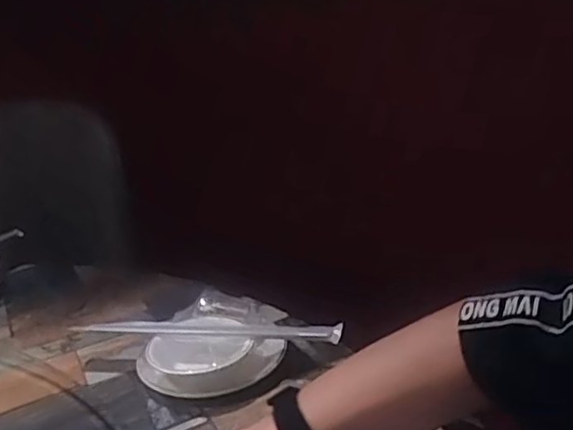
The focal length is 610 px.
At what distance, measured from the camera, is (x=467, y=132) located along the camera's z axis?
45.1cm

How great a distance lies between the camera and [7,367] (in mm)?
739

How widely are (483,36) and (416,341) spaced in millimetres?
200

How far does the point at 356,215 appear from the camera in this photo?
0.59 meters

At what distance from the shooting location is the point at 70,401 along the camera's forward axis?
65.8 centimetres

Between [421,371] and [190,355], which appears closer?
[421,371]

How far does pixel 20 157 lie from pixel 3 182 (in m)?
0.06

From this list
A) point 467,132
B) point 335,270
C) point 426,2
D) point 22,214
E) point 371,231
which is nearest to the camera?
point 426,2

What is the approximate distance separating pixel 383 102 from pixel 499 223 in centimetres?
20.8

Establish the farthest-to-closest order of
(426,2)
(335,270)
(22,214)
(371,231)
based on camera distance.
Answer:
(22,214) → (335,270) → (371,231) → (426,2)

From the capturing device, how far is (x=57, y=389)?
67.9 cm

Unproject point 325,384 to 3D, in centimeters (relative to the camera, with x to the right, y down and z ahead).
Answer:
(2.7, 11.7, 41.9)

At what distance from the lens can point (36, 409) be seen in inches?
25.69

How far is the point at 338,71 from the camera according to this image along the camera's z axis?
407mm

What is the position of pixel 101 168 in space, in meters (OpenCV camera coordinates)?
(-0.314, -0.078, 1.060)

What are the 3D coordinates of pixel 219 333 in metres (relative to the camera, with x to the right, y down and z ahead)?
(-0.073, 0.131, 0.673)

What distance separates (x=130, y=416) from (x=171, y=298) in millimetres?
233

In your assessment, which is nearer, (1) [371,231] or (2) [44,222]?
(1) [371,231]

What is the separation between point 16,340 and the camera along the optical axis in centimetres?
80.2

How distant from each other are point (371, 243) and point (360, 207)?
0.189 feet

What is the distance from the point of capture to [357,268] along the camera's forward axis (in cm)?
65.6

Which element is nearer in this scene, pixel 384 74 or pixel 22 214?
pixel 384 74

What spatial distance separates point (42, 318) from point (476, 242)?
603 millimetres
